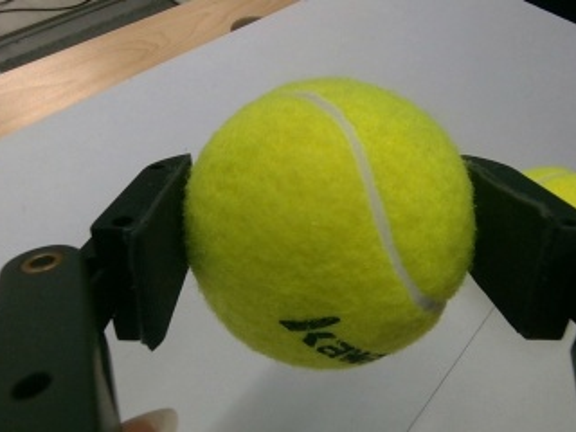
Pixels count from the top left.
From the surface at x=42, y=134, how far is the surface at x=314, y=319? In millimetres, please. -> 283 mm.
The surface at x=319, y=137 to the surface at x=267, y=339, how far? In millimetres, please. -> 36 mm.
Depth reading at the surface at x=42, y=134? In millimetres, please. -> 274 mm.
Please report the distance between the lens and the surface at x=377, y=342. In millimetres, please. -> 67 mm.
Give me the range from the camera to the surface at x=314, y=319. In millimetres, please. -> 63 mm.
